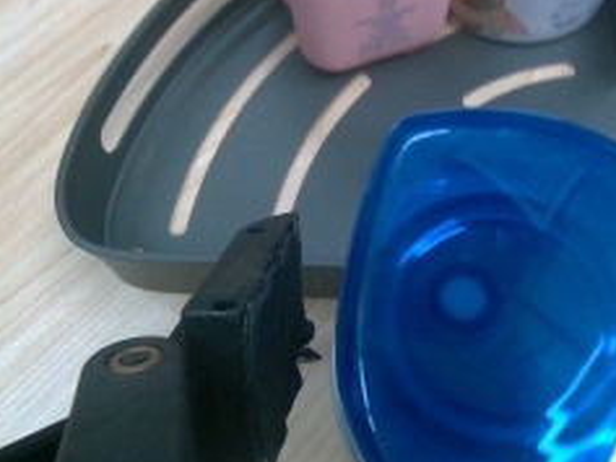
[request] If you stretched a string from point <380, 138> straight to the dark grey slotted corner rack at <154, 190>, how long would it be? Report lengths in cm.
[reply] 9.7 centimeters or so.
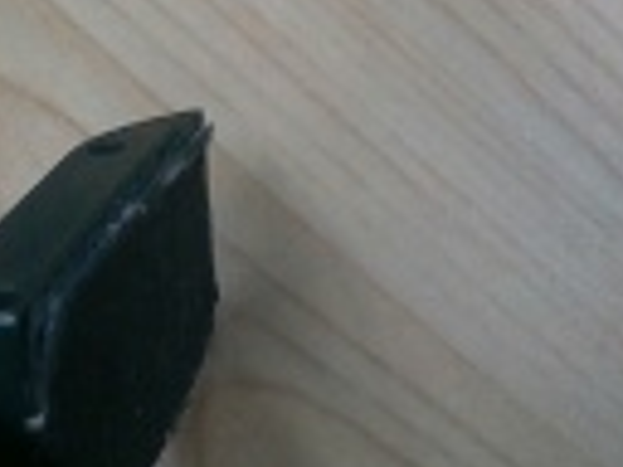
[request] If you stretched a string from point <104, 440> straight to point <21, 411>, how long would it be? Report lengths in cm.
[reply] 0.9 centimeters or so.
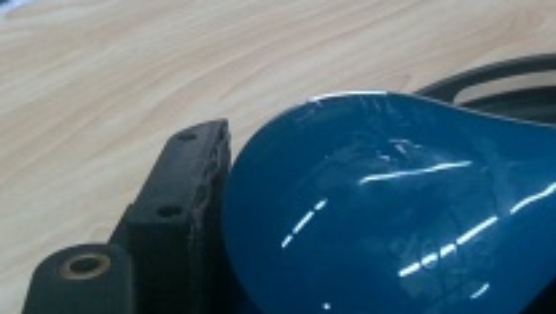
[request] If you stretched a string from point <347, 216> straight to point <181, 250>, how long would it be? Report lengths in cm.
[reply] 2.2 centimeters or so.
